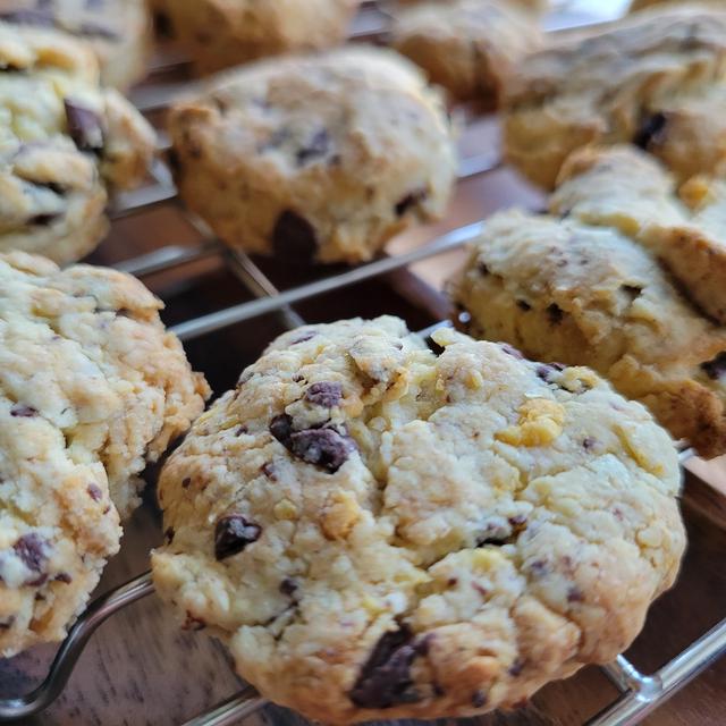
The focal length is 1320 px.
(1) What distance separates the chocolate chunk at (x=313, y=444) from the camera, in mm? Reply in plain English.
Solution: The chocolate chunk at (x=313, y=444) lies at roughly 176 mm from the camera.
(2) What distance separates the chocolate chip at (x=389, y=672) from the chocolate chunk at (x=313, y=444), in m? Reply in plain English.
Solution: In the real scene, the chocolate chip at (x=389, y=672) and the chocolate chunk at (x=313, y=444) are separated by 0.033 m, point to point.
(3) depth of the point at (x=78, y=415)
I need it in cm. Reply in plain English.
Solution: Measured from the camera, the point at (x=78, y=415) is 18.4 cm away.
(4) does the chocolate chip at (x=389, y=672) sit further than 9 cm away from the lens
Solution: Yep
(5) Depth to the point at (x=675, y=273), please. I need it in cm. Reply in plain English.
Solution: The point at (x=675, y=273) appears at a camera distance of 20.5 cm.
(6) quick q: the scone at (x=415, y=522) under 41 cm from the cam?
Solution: Yep
